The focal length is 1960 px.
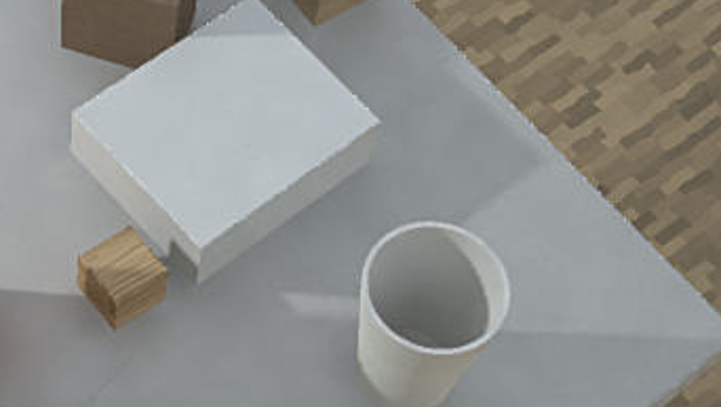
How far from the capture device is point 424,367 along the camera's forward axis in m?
1.03

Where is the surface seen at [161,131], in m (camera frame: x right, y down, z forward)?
(-0.114, -0.041, 1.125)

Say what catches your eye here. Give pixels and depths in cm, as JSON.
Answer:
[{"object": "block", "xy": [123, 277], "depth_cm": 108.4}, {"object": "cup", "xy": [426, 308], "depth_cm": 111.1}]

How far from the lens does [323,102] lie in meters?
1.15

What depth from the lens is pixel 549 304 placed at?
3.790 ft

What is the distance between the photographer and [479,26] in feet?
7.56

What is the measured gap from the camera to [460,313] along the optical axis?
109.4 centimetres

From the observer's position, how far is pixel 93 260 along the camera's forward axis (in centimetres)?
108.6

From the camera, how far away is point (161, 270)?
3.573 feet

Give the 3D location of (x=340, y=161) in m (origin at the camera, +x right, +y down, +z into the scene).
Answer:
(-0.012, -0.025, 1.150)

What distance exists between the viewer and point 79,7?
3.798ft
